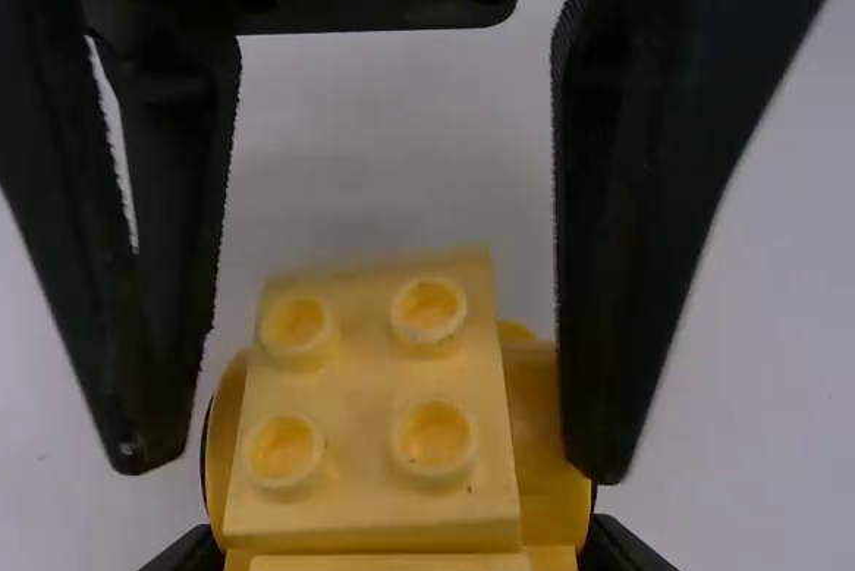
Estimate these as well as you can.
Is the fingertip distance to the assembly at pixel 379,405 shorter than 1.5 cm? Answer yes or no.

no

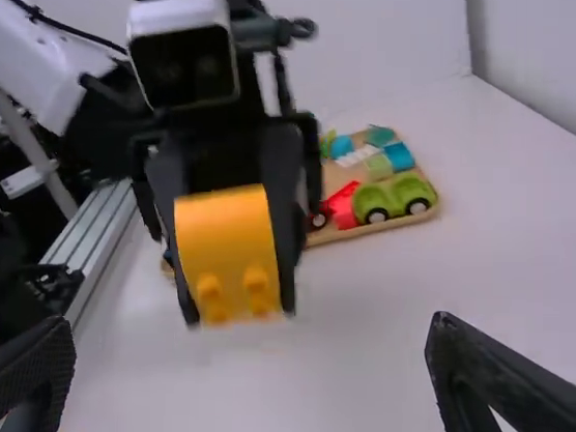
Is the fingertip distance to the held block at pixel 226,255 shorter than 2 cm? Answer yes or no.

no

